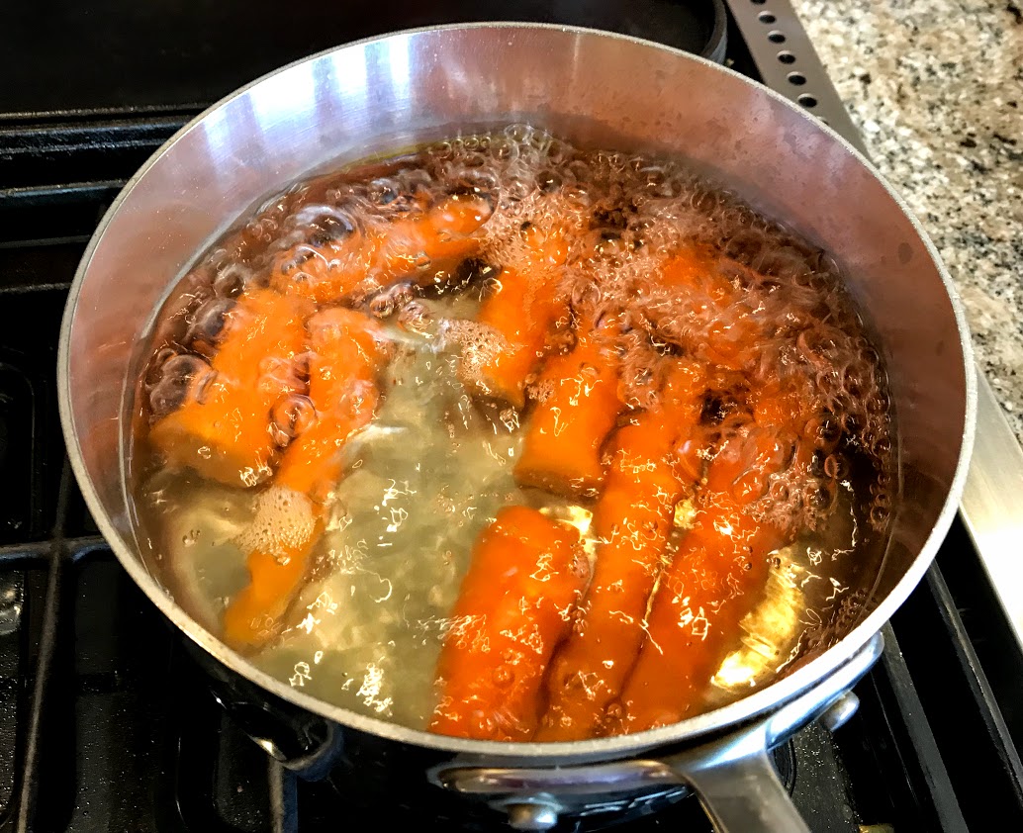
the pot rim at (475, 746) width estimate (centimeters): 18.0
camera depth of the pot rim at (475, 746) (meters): 0.247
